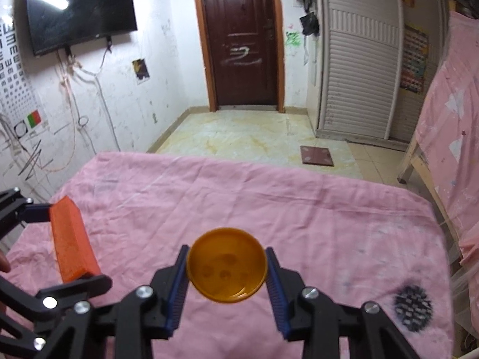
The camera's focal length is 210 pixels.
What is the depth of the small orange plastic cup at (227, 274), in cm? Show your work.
Real size: about 4.0 cm
Endpoints: (227, 227), (227, 303)
Size in the image = 303 - 227 = 76 px
Depth = focal length * real size / size in the image = 210 * 4.0 / 76 = 11.1 cm
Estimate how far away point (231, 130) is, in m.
2.031
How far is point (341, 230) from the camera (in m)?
0.190
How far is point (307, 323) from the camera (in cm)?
6.4
